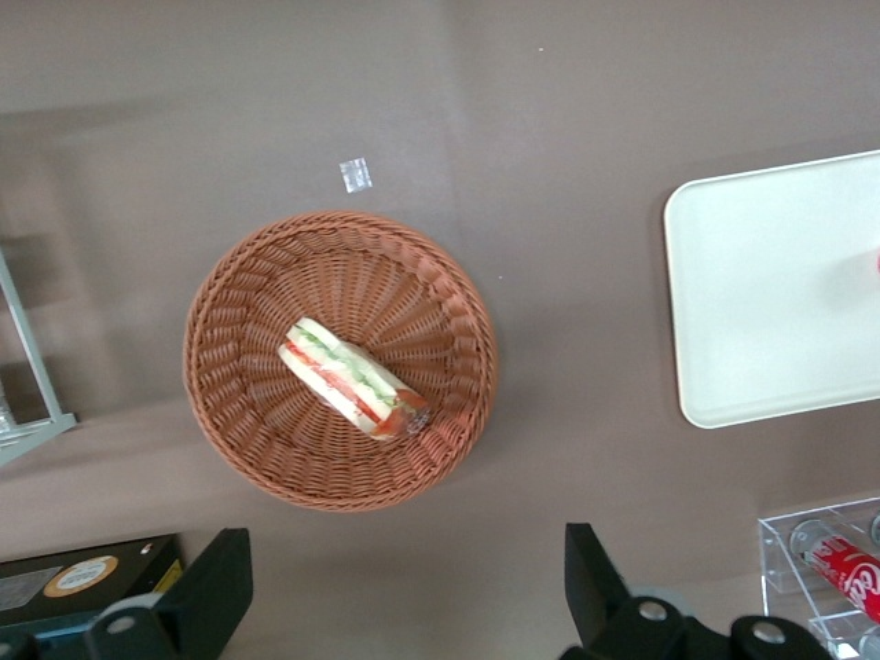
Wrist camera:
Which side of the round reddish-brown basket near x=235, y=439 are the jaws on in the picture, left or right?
right
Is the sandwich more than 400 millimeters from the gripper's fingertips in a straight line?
No.
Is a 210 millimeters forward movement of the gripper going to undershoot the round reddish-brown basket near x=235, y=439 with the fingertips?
Yes.
